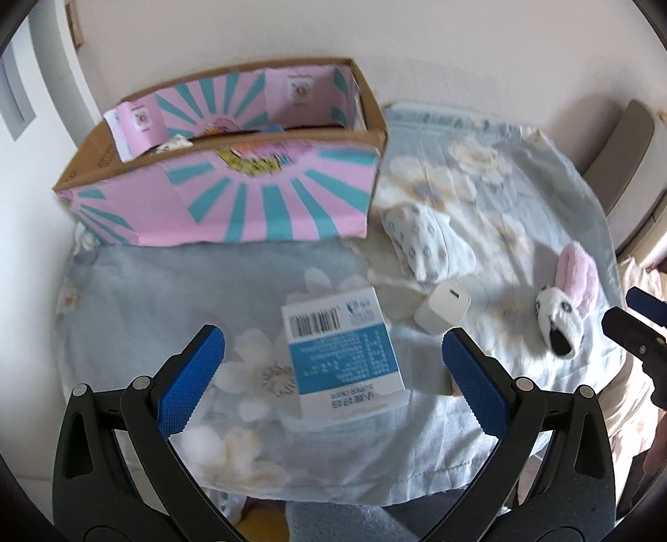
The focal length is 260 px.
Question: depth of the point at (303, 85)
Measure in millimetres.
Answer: 242

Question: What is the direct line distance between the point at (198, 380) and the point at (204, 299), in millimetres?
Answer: 134

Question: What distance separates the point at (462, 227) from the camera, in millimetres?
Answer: 242

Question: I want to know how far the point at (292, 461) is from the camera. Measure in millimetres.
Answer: 142

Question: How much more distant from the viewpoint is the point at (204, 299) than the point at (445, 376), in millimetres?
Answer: 30

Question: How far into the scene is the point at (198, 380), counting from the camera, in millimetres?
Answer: 84

